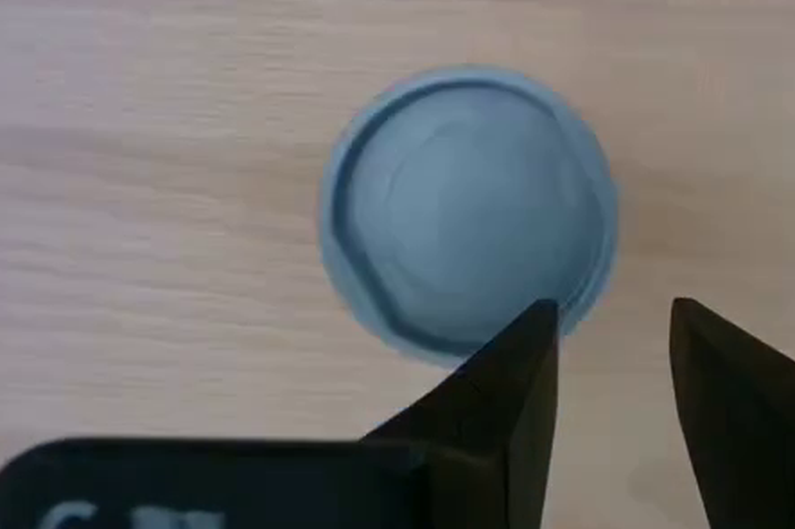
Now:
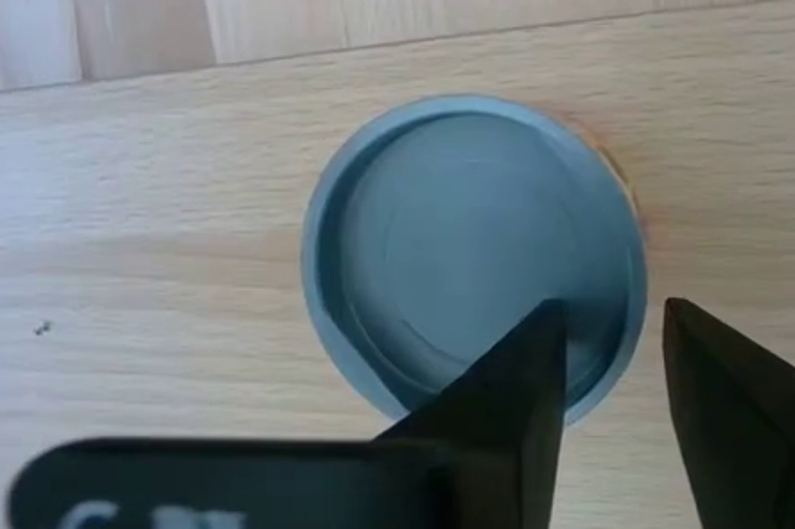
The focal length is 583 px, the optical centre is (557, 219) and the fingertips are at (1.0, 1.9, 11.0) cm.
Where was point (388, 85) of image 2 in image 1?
[359, 25]
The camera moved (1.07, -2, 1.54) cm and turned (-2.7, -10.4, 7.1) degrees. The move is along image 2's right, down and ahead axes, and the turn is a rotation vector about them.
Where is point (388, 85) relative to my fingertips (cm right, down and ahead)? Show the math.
Same point in image 1: (359, 25)
Lens distortion: small
With the camera's turn undone = (359, 25) rotated by (2.7, 10.4, -7.1) degrees = (446, 23)
Disparity in y = 23 − 85 = -62 px
Pixels from centre = 23 − 219 = -196 px
Depth = (focal length × move down − pixels from centre × move ahead) / disparity = (583 × (-2) − (-196) × 1.54) / (-62) = (-1166 − (-301.84)) / (-62) = -864.16 / (-62) = 13.9 cm
Right of the camera = (x − centre x) × depth / focal length = (388 − 557) × 13.9 / 583 = -4.0 cm
Down from the camera = (y − centre y) × depth / focal length = (85 − 219) × 13.9 / 583 = -3.2 cm
Offset = (right, down, depth) − fingertips = (-4.0, -3.2, 13.9) − (1.0, 1.9, 11.0) = (-5.0, -5.1, 2.9) cm
Is that point where the fingertips would close? no
